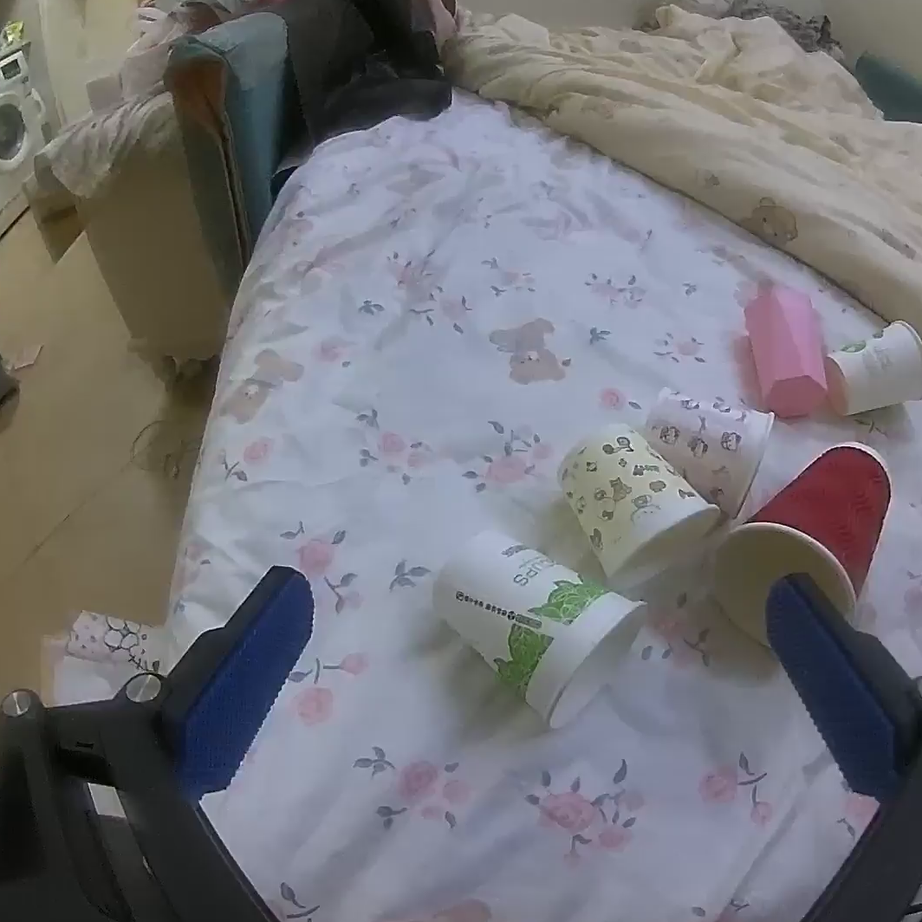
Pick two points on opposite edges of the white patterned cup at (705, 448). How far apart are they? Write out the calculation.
Actual size ≈ 7.1 cm
Edges: (645, 424), (757, 470)
Size in the image = √((757 - 645)² + (470 - 424)²) = 121 px
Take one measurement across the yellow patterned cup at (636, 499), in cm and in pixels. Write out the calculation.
Actual size ≈ 5.8 cm
Edges: (582, 529), (681, 475)
Size in the image = √((681 - 582)² + (529 - 475)²) = 113 px
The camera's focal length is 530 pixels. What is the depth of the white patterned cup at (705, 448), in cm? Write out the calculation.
Depth = focal length · actual size / size in the image = 530 · 7.1 / 121 = 31.1 cm
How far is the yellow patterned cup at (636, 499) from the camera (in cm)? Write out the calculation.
Depth = focal length · actual size / size in the image = 530 · 5.8 / 113 = 27.2 cm
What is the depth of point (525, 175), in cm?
58.4
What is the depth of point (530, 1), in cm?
118.1
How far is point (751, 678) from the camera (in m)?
0.254
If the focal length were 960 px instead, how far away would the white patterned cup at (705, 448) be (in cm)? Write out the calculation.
Depth = focal length · actual size / size in the image = 960 · 7.1 / 121 = 56.3 cm
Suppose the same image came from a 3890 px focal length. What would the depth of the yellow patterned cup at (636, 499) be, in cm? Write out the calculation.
Depth = focal length · actual size / size in the image = 3890 · 5.8 / 113 = 199.7 cm
